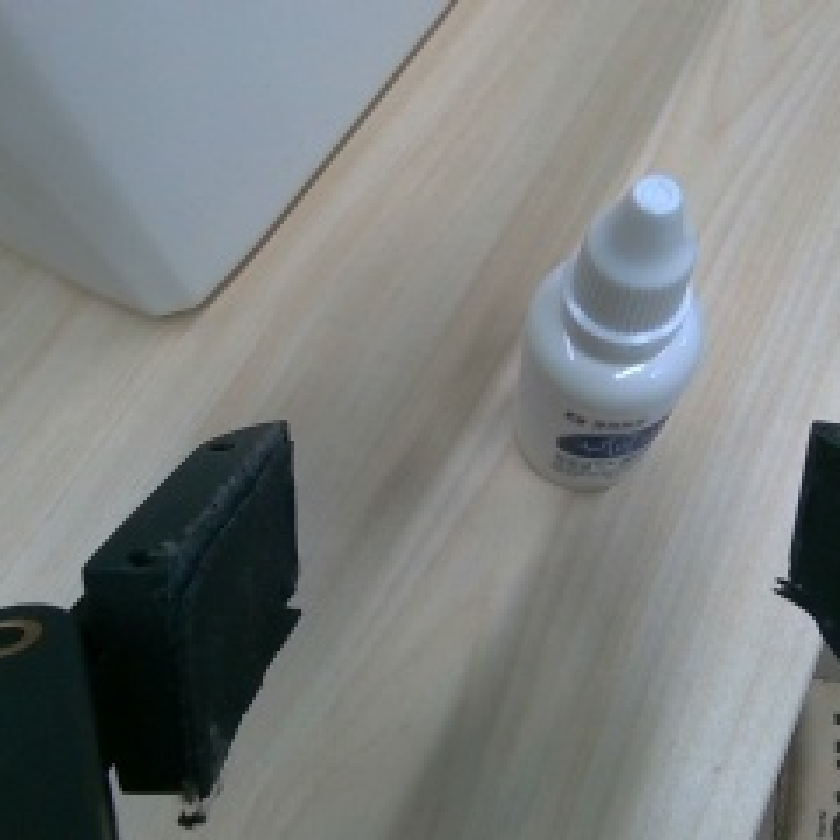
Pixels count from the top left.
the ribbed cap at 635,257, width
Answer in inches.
About 0.6 in
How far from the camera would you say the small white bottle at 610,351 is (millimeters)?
About 119 mm
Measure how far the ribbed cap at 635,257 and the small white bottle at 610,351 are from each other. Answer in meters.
About 0.020 m
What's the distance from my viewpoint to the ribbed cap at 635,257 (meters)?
About 0.103 m
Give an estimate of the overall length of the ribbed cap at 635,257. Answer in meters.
About 0.024 m
